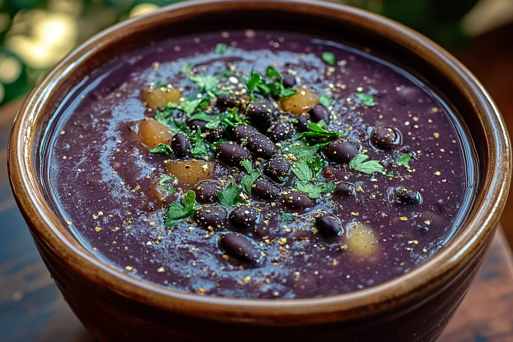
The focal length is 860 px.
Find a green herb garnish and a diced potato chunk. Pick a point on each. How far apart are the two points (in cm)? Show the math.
Green herb garnish: at (320, 134), depth ≈ 28.8 cm
Diced potato chunk: at (190, 171), depth ≈ 27.8 cm
Gap in the image plane ≈ 4.5 cm
Depth gap = 28.8 − 27.8 = 1.0 cm
Straight-line distance = √(gap in the image plane² + depth gap²) = √(4.5² + 1.0²) = 4.6 cm
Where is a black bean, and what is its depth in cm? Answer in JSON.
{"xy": [240, 248], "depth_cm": 25.1}
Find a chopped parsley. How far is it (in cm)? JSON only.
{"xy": [268, 87], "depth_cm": 30.9}
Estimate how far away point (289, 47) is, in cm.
34.4
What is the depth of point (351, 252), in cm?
25.7
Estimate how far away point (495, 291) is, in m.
0.333
